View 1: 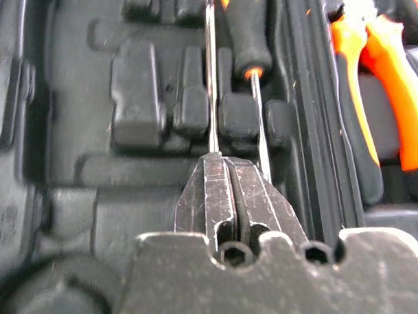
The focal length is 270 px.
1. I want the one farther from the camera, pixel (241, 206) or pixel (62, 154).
pixel (62, 154)
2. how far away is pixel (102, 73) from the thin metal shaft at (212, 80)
~56 mm
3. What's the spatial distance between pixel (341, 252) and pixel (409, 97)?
~140 mm
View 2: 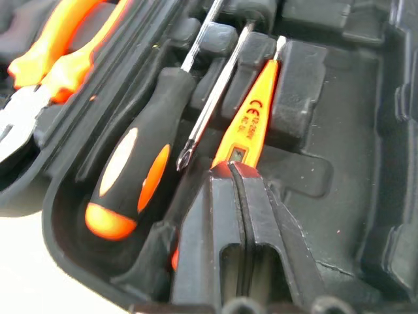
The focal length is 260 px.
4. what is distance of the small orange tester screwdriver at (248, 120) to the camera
~117 mm
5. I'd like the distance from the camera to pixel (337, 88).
~136 mm
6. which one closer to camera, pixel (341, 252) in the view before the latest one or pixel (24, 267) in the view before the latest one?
pixel (341, 252) in the view before the latest one
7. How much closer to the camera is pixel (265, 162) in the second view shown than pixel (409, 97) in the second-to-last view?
24 mm
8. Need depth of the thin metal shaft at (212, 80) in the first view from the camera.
~136 mm
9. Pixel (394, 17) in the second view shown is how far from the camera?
~131 mm
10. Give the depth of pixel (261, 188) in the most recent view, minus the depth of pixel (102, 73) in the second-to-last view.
-31 mm
